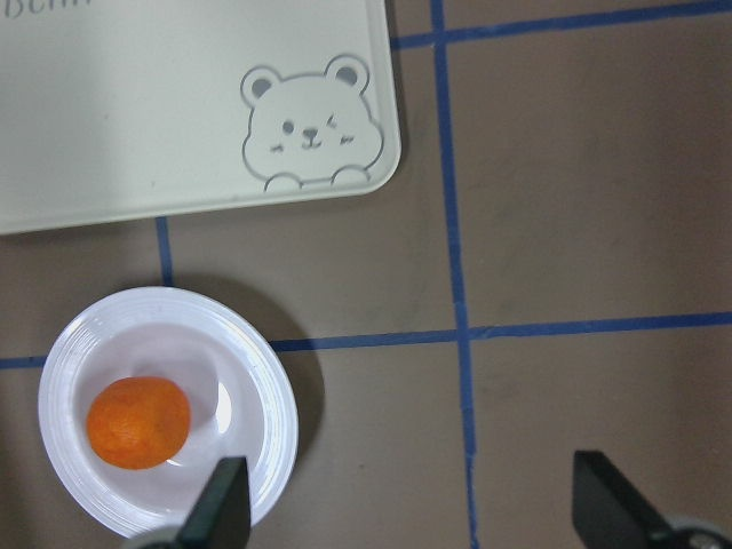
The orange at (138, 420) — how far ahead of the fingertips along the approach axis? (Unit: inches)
~9.3 in

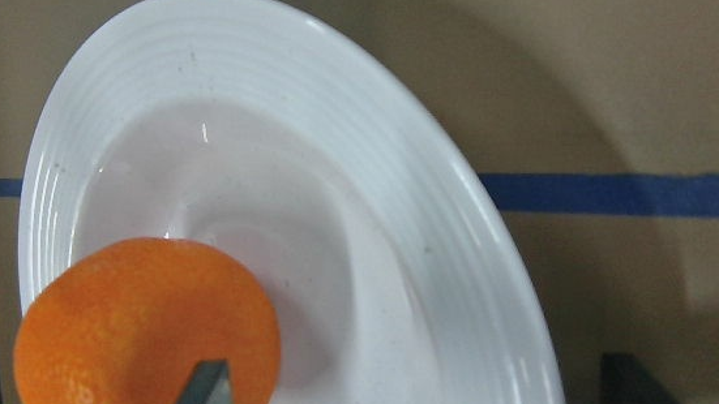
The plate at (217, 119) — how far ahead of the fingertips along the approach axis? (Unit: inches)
~1.2 in

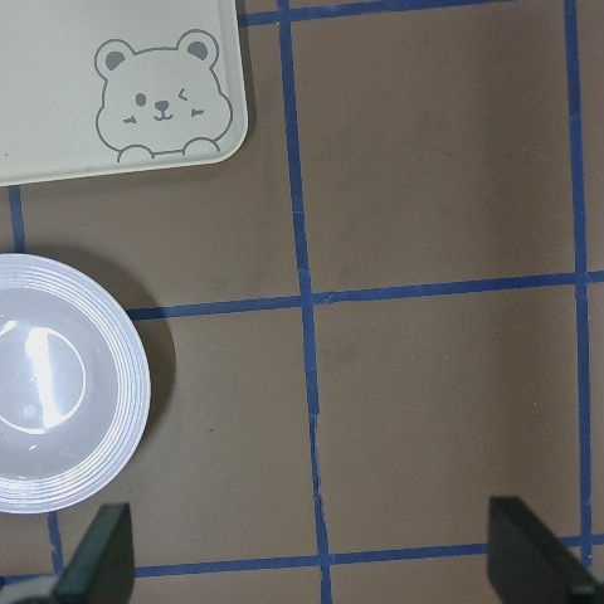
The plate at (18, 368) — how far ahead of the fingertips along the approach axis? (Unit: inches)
~14.0 in

